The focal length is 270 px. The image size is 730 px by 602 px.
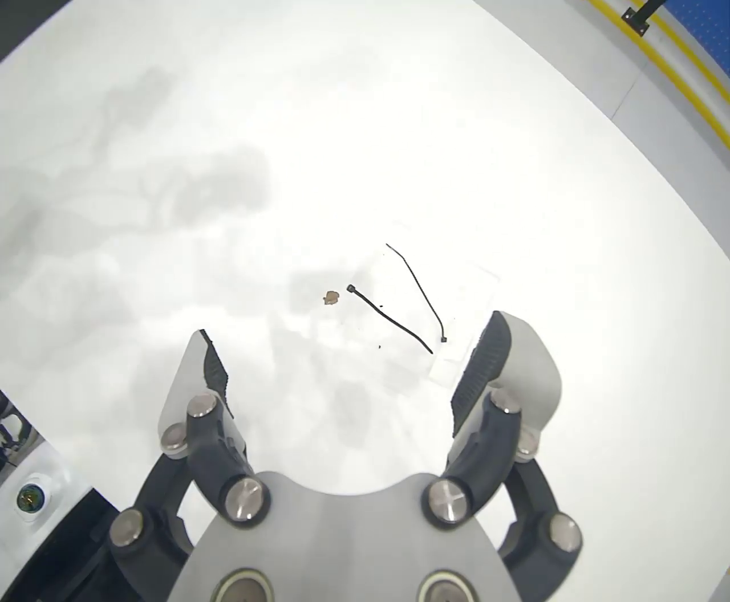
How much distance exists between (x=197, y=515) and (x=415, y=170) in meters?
0.344

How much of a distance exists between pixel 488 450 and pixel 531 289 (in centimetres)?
24.1

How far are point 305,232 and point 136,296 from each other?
0.481ft

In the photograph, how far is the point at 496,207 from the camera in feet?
0.876

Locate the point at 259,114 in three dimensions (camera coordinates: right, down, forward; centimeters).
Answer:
(-8.8, -16.5, 25.5)

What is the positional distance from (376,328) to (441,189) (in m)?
0.147

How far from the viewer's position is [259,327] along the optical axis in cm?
23.0

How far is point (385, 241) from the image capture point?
25.1cm

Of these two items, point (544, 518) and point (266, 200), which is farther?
point (266, 200)

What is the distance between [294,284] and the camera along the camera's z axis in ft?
0.779

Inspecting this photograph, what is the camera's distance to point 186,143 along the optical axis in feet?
0.798

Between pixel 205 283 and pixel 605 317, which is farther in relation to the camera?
pixel 605 317

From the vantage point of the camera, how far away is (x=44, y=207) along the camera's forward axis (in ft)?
0.725

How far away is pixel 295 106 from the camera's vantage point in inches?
10.22

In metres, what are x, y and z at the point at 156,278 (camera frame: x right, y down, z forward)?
(-0.162, -0.010, 0.226)

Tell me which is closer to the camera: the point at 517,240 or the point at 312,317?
the point at 312,317

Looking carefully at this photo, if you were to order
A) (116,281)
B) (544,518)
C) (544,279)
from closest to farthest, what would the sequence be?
(544,518), (116,281), (544,279)

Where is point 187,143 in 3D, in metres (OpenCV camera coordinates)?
(-0.148, -0.132, 0.243)

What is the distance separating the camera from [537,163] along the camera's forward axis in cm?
27.8

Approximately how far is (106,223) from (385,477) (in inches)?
12.33

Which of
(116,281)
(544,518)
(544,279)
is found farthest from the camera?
(544,279)

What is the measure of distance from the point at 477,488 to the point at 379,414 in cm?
17.9

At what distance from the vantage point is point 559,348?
0.831 feet
